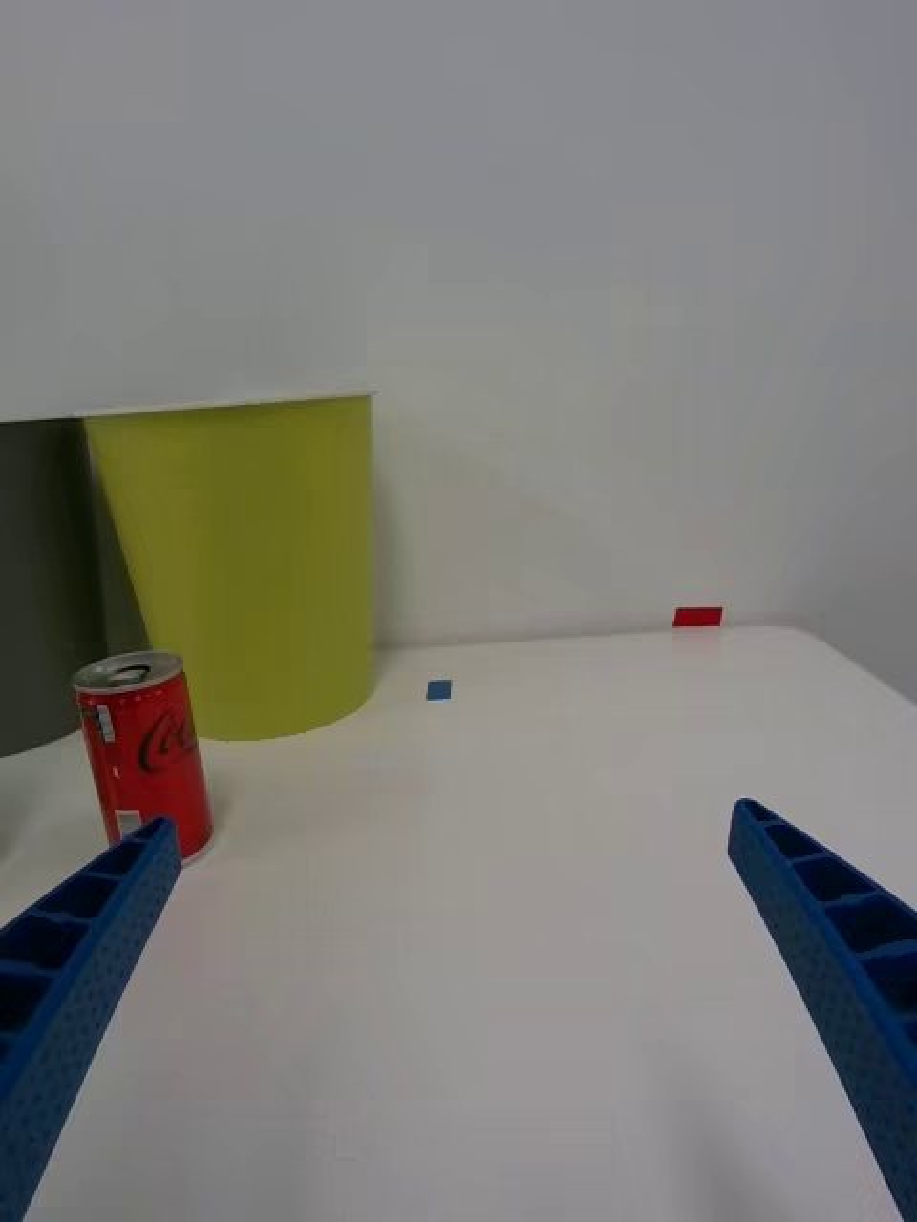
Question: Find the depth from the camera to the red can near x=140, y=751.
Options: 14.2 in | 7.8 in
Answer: 14.2 in

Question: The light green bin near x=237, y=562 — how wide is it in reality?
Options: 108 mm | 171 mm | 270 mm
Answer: 171 mm

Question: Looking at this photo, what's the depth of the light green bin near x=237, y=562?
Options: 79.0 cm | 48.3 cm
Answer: 48.3 cm

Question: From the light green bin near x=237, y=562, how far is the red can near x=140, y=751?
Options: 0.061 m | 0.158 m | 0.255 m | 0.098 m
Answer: 0.158 m

